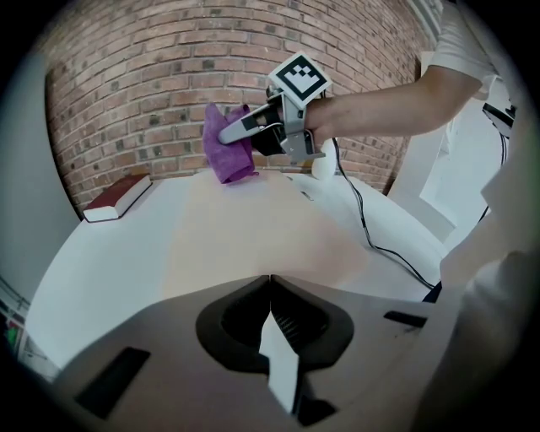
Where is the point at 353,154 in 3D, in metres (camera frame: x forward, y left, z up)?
(0.642, -0.490, 0.355)

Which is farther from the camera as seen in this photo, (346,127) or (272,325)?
(346,127)

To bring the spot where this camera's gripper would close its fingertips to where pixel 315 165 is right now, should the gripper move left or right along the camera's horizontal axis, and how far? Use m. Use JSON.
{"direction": "right", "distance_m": 0.192}

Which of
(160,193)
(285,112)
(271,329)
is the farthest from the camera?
(160,193)

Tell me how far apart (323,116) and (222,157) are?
18.4cm

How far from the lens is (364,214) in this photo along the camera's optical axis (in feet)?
1.20

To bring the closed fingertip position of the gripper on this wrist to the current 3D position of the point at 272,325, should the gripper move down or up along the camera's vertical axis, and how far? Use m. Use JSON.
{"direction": "down", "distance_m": 0.089}

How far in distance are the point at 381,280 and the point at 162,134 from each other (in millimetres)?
764

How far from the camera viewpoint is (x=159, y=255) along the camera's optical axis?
0.594 ft

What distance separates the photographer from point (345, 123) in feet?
0.55

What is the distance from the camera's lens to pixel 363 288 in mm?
174

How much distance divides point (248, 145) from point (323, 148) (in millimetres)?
419

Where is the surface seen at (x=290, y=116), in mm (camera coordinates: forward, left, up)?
(149, -27, 136)

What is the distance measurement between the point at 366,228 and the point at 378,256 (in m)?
0.09

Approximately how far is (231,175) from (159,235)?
7.83 inches

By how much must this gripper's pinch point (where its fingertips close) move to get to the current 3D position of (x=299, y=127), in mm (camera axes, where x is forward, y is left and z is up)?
(53, -32, 179)

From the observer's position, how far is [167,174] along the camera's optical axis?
1.417ft

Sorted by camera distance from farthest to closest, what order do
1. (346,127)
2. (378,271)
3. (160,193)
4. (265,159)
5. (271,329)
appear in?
1. (265,159)
2. (160,193)
3. (378,271)
4. (346,127)
5. (271,329)

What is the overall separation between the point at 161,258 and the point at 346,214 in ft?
1.51

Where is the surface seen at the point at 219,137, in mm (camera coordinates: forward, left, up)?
(191, 88, 131)

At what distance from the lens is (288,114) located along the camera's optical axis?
5.84 inches

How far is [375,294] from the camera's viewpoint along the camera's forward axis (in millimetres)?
164

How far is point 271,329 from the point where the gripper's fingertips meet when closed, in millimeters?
86

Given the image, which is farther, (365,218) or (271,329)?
(365,218)

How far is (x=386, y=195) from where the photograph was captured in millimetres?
1009

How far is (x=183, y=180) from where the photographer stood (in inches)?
16.76
